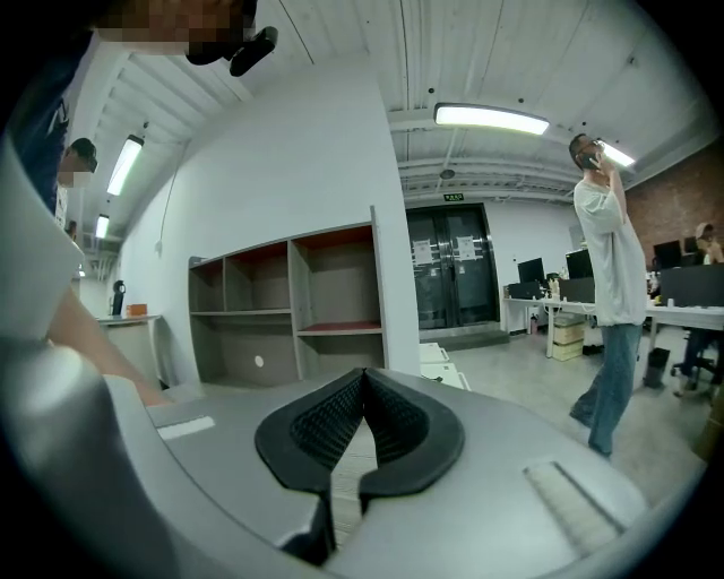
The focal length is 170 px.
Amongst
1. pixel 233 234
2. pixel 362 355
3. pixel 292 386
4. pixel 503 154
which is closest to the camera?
pixel 292 386

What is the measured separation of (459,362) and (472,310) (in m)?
1.25

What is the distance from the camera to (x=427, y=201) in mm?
3058

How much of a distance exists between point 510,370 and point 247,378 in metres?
2.62

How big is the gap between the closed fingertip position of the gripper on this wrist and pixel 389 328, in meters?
0.43

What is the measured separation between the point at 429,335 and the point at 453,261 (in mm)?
1478

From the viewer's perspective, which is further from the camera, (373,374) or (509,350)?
(509,350)

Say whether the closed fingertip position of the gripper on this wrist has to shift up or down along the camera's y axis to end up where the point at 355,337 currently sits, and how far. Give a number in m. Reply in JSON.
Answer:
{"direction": "down", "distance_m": 0.120}

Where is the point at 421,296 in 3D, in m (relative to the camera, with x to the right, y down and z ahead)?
(1.070, 0.226, 3.159)

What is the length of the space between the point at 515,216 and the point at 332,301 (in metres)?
4.18

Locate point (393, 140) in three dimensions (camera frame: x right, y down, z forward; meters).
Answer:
(0.339, -1.756, 1.701)

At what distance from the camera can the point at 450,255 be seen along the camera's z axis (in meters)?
3.09

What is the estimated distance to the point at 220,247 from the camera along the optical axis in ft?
2.29

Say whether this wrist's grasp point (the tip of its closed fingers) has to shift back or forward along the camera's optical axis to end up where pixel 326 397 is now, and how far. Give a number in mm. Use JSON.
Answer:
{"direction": "back", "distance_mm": 34}

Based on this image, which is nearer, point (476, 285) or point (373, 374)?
point (373, 374)

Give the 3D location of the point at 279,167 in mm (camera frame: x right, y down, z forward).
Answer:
(-390, -537, 644)

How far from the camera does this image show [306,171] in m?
0.61

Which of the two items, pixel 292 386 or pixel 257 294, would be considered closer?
pixel 292 386

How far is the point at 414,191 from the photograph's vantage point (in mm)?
2842

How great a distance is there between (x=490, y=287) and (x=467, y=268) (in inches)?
23.94

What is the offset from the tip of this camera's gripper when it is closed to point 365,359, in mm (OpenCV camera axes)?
(9, 192, 430)

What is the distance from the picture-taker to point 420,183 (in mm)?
2619

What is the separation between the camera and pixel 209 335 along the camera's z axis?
64.4cm

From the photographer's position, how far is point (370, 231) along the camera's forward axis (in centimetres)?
46.3

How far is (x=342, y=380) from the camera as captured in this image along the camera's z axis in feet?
0.30

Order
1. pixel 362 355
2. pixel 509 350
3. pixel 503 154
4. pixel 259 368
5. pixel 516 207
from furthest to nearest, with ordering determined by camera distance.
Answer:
pixel 516 207, pixel 509 350, pixel 503 154, pixel 259 368, pixel 362 355

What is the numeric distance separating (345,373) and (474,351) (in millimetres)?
3129
